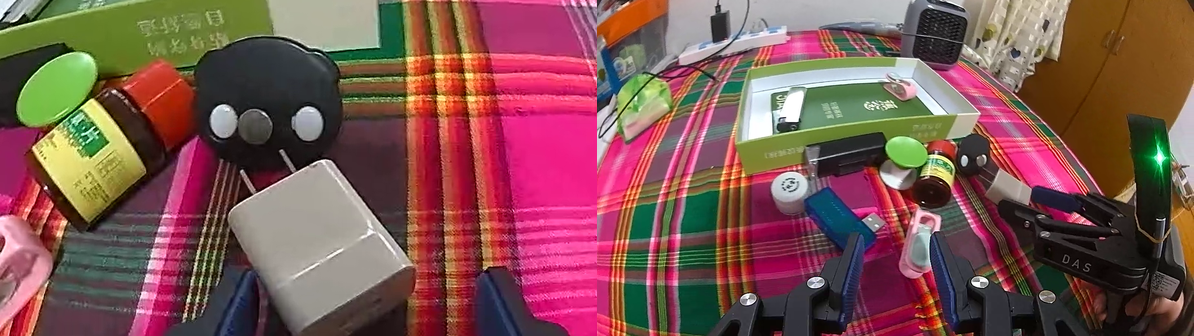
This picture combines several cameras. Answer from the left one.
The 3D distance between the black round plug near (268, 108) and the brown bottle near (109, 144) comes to 0.049m.
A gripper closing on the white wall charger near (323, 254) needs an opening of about 0.031m.
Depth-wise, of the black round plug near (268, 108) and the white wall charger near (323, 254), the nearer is the white wall charger.
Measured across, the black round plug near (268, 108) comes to 0.046m.
